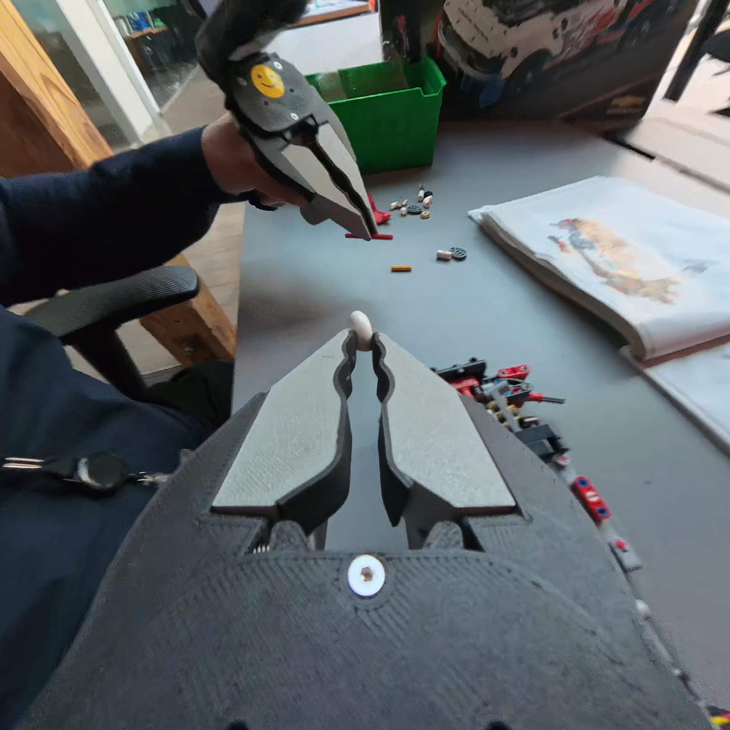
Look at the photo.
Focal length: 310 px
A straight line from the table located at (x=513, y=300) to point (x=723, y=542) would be 21.6 centimeters long.
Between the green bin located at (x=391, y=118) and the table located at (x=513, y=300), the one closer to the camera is the table.
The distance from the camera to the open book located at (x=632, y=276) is 27.7 centimeters.
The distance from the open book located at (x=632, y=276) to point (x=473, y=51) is 52.7 centimeters.
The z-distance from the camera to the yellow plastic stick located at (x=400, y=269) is 35.0 centimeters.
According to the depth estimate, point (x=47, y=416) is 23.1 centimeters from the camera.
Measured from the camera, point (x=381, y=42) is 56.2 centimeters away.
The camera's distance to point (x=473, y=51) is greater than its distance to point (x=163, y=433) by 23.4 centimeters.
